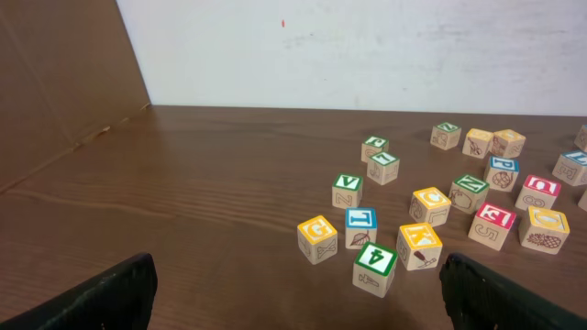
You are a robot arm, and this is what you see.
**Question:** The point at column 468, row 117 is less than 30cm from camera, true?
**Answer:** No

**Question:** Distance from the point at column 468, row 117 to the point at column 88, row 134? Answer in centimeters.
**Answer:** 71.7

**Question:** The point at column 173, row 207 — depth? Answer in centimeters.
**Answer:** 38.5

